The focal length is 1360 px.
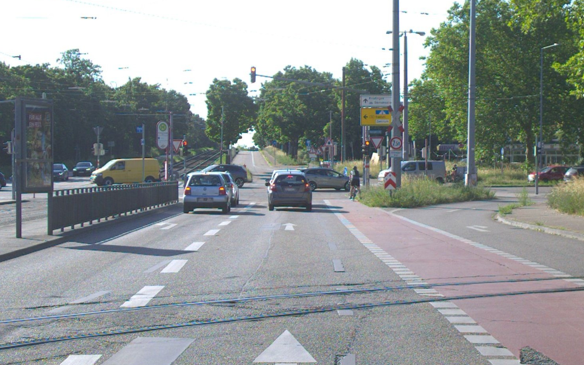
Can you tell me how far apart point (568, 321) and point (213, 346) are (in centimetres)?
383

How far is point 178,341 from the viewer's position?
11561 mm

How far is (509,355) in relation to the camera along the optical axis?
35.6 ft

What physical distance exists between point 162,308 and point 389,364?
4.60m

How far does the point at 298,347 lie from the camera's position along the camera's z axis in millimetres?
11339

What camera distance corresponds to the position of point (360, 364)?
10200 millimetres

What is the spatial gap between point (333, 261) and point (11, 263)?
16.7ft

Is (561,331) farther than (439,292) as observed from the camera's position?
No

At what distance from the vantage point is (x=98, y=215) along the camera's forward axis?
111 ft

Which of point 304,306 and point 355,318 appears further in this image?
point 304,306

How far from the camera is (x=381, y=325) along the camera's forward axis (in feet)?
41.9

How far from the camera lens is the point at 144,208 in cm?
4325

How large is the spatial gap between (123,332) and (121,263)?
9.52 meters

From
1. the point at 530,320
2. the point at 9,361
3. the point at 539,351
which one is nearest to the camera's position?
the point at 9,361

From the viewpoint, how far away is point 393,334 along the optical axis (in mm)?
12053

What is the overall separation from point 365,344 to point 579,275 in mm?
7948

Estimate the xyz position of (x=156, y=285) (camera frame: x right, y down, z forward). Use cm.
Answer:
(-172, 129, 1715)

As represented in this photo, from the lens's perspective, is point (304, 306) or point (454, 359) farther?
point (304, 306)

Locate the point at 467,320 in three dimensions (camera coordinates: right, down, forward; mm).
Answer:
(1701, 1331, 13109)

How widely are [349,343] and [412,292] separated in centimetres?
466

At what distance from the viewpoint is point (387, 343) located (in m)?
11.7

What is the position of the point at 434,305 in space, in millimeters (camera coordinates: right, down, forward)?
(1528, 1314, 14519)

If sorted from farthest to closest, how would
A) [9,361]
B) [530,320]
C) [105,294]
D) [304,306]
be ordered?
1. [105,294]
2. [304,306]
3. [530,320]
4. [9,361]
